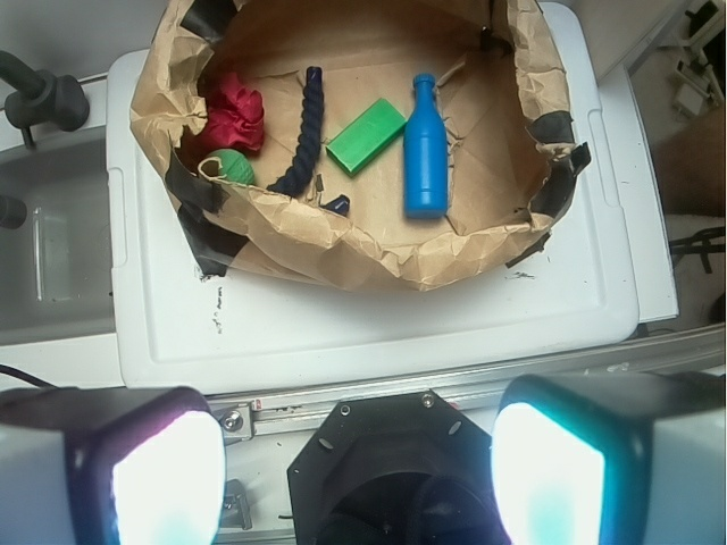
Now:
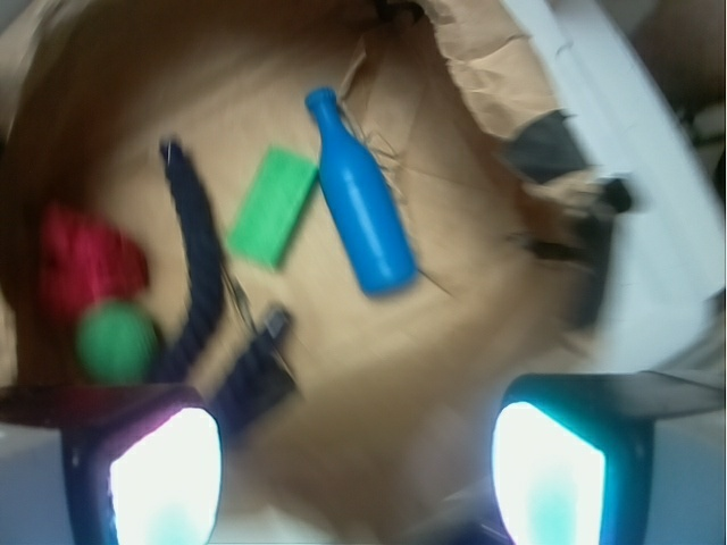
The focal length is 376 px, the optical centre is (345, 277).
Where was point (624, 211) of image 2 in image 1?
[583, 165]
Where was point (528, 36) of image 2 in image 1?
[565, 72]
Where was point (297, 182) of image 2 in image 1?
[389, 126]
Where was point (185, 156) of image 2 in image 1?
[322, 83]
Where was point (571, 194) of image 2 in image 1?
[557, 152]
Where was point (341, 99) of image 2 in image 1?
[437, 86]
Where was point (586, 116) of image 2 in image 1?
[595, 160]
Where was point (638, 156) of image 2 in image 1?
[623, 200]
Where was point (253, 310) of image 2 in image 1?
[324, 198]
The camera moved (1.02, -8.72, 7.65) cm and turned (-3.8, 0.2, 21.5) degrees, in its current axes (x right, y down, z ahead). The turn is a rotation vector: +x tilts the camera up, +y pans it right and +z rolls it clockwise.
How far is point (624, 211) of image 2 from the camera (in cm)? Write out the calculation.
Same point in image 1: (583, 165)
Lens distortion: too large to triangulate
Estimated depth ≈ 9.7 cm
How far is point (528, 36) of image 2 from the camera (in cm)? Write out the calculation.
Same point in image 1: (565, 72)
Lens distortion: too large to triangulate
Estimated depth ≈ 11.3 cm
